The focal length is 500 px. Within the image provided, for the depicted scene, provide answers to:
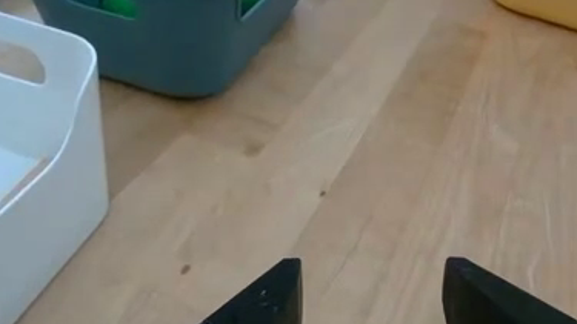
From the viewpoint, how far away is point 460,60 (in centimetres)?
38.2

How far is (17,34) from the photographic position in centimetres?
22.2

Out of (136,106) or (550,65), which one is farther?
(550,65)

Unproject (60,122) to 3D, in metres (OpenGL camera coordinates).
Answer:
(-0.108, 0.018, -0.246)

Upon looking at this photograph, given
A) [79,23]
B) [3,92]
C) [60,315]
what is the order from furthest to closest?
[79,23] > [3,92] > [60,315]

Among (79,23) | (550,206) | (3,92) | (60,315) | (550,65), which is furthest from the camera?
(550,65)

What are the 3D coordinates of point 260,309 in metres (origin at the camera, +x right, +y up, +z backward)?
(-0.004, -0.023, -0.078)

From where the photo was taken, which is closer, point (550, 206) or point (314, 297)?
point (314, 297)

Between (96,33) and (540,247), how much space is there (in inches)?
10.73

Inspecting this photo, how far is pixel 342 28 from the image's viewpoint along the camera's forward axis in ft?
1.325

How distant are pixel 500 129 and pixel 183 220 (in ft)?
0.693

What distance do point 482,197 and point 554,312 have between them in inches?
8.30

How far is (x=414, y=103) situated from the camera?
1.101ft

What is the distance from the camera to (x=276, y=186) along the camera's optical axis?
269 mm

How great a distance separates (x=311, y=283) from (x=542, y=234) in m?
0.130

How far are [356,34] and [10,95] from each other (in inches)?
9.81

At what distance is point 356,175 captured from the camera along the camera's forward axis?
279 mm

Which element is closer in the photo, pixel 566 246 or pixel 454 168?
pixel 566 246

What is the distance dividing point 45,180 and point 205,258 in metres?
0.075

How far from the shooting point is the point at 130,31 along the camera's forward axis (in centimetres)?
28.7

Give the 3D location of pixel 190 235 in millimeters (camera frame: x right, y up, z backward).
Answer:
(-47, -36, -240)

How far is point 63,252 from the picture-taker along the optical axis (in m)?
0.219

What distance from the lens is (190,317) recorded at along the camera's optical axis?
0.208m
